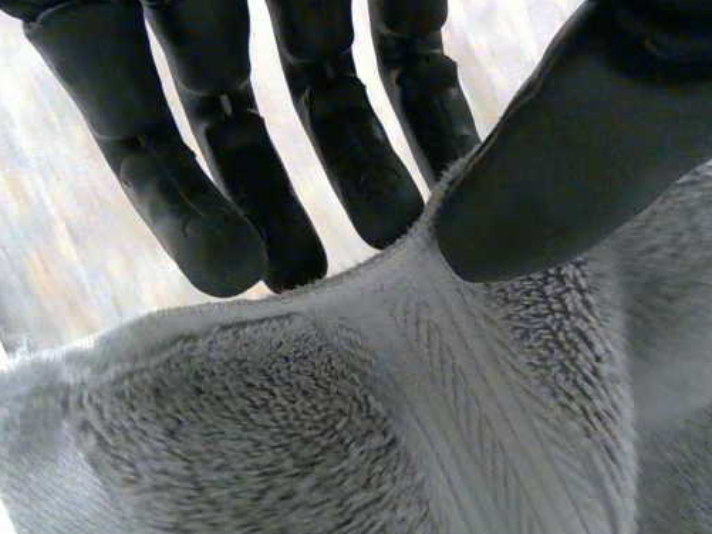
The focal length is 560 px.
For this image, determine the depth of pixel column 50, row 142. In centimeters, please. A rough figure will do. ~64 centimetres
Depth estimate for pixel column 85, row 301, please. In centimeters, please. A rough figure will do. ~62 centimetres
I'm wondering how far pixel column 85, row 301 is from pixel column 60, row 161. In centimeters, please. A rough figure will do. ~16 centimetres
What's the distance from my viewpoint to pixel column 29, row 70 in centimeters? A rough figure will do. ~65 centimetres
